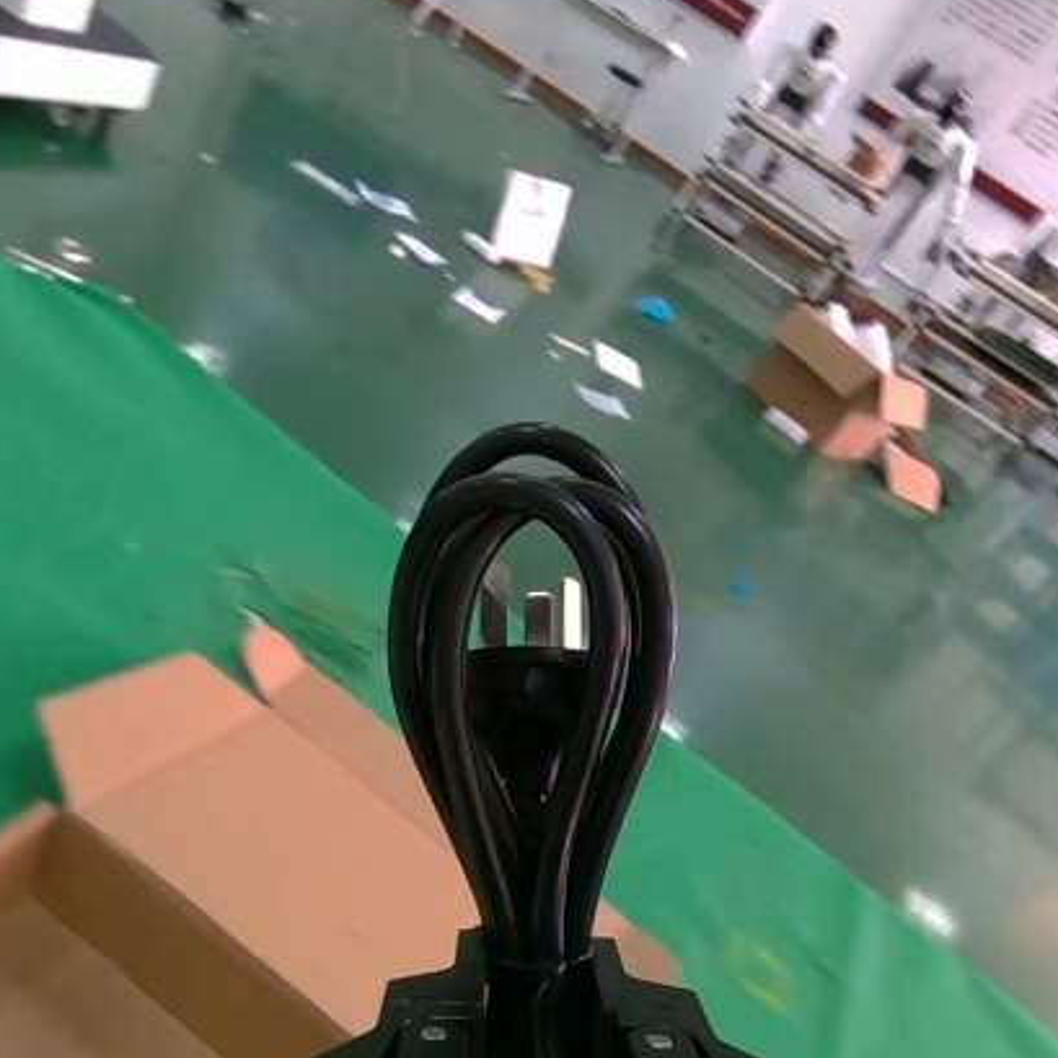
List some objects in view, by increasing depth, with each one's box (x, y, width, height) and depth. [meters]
- white paper sheet: [491, 171, 81, 98], 3.838 m
- white paper sheet: [592, 341, 52, 50], 3.881 m
- open cardboard box: [750, 305, 179, 158], 3.895 m
- white humanoid robot: [856, 91, 122, 194], 6.085 m
- white humanoid robot: [724, 23, 124, 163], 6.280 m

